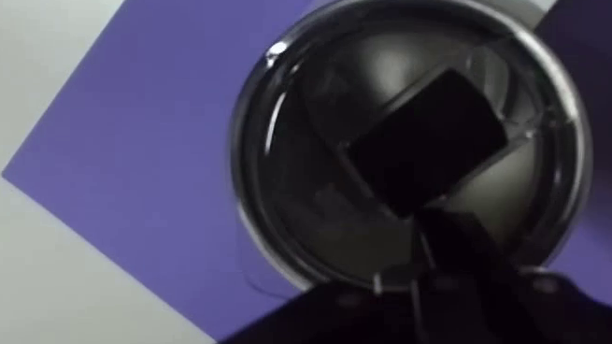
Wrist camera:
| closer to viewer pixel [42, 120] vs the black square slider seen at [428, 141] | the black square slider seen at [428, 141] |
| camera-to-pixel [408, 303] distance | 13 cm |
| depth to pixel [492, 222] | 18 cm |
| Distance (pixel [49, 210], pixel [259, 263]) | 9 cm |
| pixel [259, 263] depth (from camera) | 30 cm |
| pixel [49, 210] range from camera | 30 cm |
